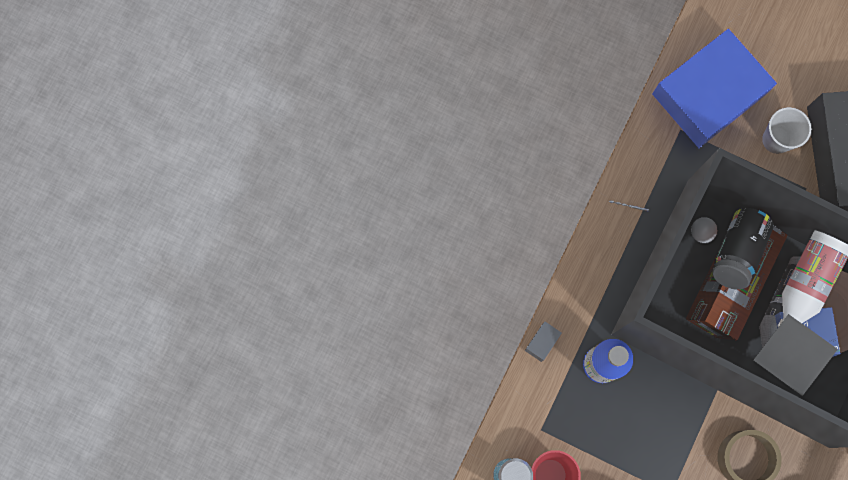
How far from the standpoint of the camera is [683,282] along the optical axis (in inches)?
80.11

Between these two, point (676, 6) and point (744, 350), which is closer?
point (744, 350)

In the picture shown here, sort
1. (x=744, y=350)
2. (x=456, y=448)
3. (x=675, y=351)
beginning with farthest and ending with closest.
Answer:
(x=456, y=448)
(x=744, y=350)
(x=675, y=351)

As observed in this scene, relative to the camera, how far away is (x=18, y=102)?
2.938 m

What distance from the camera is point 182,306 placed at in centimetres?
285.2

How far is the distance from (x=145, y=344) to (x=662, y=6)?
4.914 feet

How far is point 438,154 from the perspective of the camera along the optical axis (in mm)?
2921

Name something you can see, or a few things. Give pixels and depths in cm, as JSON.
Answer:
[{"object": "tile", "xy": [795, 354], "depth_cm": 185.4}, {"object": "bottle", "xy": [608, 361], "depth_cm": 186.2}]

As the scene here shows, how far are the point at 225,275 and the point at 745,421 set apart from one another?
134.2 cm

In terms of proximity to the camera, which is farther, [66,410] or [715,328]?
[66,410]

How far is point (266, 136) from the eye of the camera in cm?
292.6

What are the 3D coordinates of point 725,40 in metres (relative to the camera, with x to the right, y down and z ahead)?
(0.510, -0.338, 2.047)

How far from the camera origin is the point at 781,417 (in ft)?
6.389

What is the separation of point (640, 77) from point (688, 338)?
1.098 m

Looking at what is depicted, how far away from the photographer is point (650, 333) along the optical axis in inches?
72.36

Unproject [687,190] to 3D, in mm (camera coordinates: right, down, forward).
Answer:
(434, -82, 1994)

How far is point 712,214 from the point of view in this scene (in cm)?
205.6

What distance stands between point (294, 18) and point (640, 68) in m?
0.858
